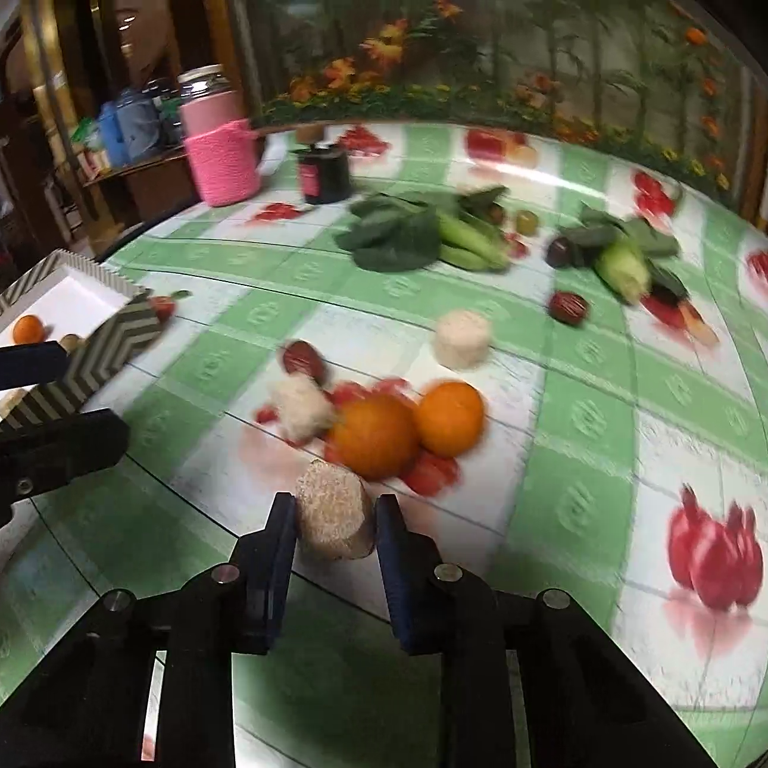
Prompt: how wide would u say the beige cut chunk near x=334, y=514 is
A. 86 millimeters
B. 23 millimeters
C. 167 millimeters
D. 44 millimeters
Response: B. 23 millimeters

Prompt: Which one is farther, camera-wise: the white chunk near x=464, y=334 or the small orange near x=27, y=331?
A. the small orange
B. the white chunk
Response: A. the small orange

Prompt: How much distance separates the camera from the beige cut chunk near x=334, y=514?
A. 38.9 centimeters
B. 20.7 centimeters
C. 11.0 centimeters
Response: C. 11.0 centimeters

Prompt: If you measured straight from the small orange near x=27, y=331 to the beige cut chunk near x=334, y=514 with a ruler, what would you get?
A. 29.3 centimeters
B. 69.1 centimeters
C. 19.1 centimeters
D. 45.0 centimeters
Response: A. 29.3 centimeters

